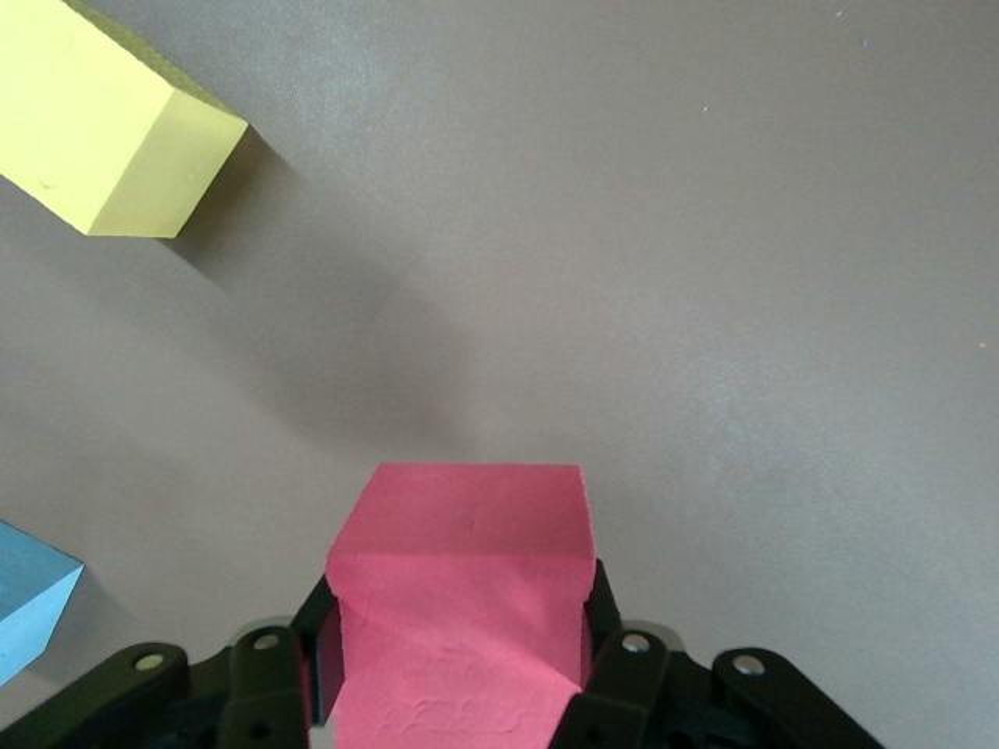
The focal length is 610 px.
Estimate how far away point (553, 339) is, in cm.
27.9
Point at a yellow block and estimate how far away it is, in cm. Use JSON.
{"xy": [113, 136], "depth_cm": 20.5}
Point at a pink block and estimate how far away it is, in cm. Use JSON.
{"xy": [459, 565], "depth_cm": 13.2}
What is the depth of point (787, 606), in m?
0.31
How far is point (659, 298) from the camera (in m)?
0.28
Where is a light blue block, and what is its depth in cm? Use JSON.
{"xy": [39, 576], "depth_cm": 28.7}
